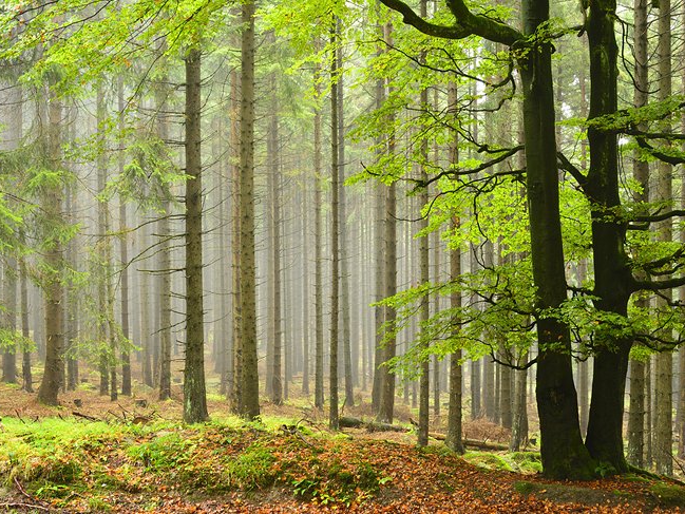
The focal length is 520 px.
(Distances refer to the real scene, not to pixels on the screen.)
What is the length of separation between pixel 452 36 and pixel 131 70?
47.2 feet

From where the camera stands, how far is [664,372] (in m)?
11.4

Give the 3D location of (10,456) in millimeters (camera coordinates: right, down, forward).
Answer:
(-4088, 2455, 6534)

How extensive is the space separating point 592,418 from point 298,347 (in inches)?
1453

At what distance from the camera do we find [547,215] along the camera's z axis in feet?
22.9

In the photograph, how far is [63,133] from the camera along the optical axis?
2203cm

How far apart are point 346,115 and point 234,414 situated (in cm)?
2381

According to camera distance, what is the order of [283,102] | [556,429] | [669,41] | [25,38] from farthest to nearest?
[283,102] > [669,41] > [556,429] > [25,38]

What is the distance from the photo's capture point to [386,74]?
25.5ft

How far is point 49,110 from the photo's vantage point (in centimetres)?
1719

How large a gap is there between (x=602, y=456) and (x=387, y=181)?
504cm

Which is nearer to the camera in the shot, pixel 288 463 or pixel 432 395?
pixel 288 463

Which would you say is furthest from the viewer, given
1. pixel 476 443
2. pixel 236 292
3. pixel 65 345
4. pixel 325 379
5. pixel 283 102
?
pixel 325 379

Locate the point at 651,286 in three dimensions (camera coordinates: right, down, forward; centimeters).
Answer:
(419, 40, 695)

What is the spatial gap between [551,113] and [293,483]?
233 inches

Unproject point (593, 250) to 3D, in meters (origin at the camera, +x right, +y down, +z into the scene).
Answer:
(3.71, -0.09, 7.60)

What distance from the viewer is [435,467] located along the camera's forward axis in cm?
739

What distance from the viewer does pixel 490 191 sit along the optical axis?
8305 millimetres

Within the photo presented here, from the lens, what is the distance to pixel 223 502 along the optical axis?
6264 mm

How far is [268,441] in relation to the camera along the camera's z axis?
7.80 m

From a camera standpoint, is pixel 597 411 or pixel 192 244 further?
pixel 192 244

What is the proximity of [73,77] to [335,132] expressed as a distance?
321 inches

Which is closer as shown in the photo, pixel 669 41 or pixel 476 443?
pixel 669 41
